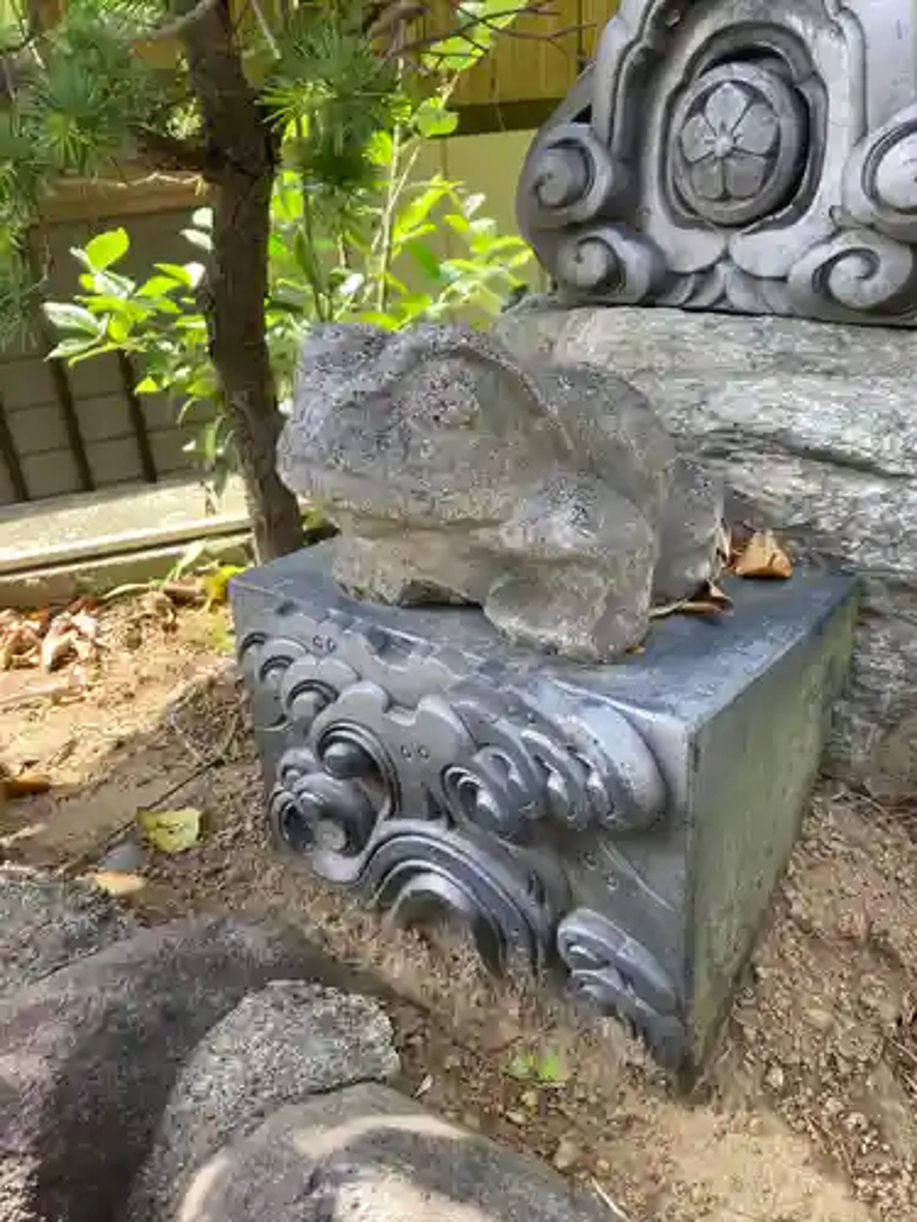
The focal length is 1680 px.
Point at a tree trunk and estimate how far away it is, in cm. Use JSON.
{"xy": [248, 353], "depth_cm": 157.7}
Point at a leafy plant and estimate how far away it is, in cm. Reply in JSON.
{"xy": [301, 279], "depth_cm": 191.4}
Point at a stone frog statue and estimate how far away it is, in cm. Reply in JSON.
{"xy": [500, 485], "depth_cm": 114.7}
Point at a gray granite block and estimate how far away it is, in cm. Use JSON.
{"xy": [551, 775], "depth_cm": 116.2}
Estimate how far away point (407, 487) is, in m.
1.126
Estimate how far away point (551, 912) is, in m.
1.231
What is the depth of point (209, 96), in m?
1.395
